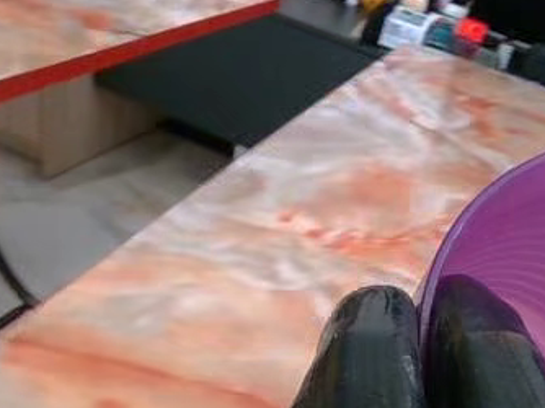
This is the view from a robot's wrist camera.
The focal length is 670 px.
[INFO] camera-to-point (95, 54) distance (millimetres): 608
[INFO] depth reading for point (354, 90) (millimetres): 672
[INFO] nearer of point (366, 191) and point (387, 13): point (366, 191)
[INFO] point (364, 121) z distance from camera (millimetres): 602
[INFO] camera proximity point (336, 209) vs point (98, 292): point (98, 292)
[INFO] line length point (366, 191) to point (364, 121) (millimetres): 142
